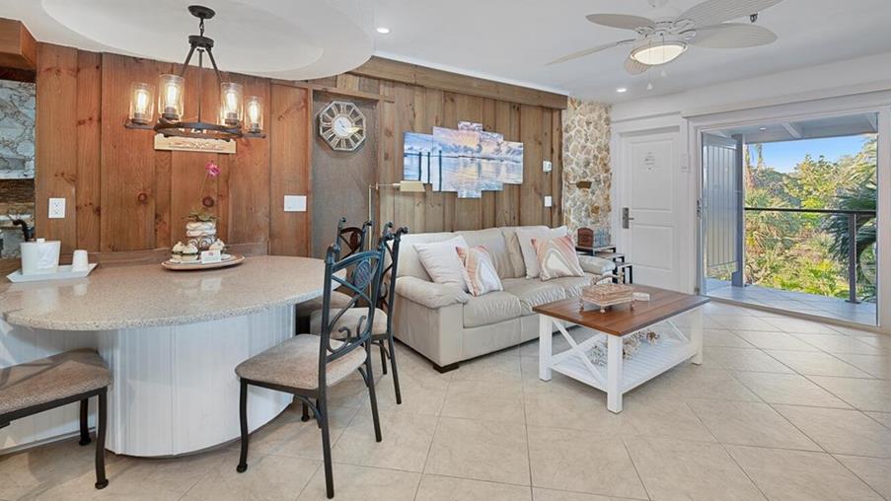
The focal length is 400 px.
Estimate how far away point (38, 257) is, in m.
2.06
